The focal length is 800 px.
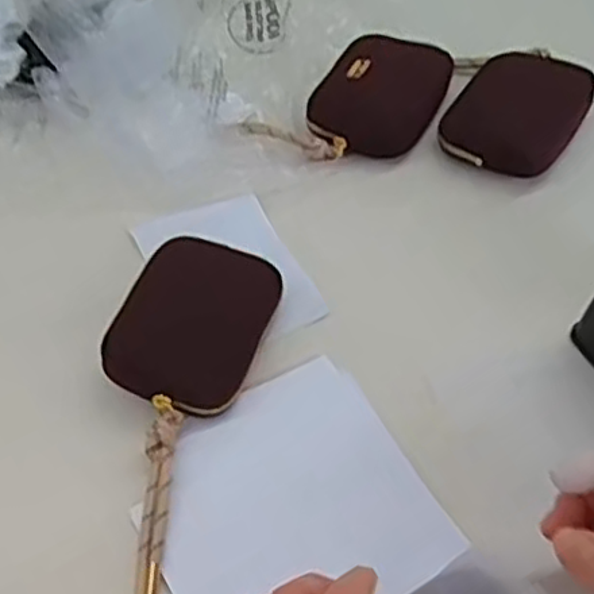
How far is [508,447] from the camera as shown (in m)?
0.431

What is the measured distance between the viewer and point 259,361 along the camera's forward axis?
0.463 m

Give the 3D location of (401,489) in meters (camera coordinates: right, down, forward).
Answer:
(0.054, 0.100, 0.408)

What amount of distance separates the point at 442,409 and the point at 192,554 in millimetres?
160

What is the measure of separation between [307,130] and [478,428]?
249 mm

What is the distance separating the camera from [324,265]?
51.3cm

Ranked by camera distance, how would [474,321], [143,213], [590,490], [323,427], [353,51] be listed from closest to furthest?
[590,490] < [323,427] < [474,321] < [143,213] < [353,51]

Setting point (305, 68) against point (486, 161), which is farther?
point (305, 68)

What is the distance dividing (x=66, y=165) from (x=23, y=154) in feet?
0.111

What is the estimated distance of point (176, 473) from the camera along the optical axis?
0.413m

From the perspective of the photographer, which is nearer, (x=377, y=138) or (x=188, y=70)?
(x=377, y=138)

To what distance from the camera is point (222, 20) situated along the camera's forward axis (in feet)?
2.138

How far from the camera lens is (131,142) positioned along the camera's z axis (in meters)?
0.560

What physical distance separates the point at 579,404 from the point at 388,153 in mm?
222

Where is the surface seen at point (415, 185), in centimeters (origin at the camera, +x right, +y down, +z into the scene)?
(7.9, -7.3, 54.8)

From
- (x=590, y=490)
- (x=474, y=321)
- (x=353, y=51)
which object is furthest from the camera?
(x=353, y=51)

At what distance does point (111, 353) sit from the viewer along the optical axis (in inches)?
17.19

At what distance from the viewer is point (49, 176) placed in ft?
1.813

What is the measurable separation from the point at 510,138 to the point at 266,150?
164 millimetres

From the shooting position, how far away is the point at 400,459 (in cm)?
41.9

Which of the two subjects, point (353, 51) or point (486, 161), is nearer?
point (486, 161)

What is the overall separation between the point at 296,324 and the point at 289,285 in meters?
0.026

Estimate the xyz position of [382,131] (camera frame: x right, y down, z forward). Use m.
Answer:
(0.059, -0.113, 0.569)
